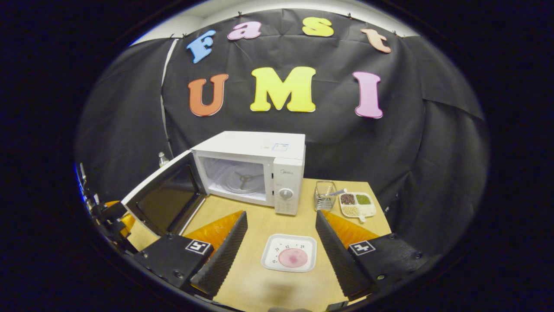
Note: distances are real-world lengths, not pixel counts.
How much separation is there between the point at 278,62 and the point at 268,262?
3.240 feet

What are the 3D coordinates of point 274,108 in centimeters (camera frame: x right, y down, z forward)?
(-2.5, -31.2, 69.9)

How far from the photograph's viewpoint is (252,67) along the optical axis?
61.5cm

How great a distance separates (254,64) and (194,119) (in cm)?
54.5

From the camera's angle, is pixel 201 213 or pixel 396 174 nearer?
pixel 201 213

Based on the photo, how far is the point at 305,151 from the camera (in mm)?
761

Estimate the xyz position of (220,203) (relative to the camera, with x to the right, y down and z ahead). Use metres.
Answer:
(-0.243, 0.209, 0.523)

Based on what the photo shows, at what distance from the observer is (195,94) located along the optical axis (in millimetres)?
682

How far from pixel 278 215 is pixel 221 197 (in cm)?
26.9

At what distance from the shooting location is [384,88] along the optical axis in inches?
19.84

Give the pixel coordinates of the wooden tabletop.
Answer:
[259, 286]

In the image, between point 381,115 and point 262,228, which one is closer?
point 262,228

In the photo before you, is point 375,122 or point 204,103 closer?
point 375,122

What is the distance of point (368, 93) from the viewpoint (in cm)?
54.9

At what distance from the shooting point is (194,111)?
2.404ft

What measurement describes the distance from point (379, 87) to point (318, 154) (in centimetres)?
58.3

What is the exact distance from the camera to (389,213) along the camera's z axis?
2.431 feet

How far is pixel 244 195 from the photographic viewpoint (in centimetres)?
52.6
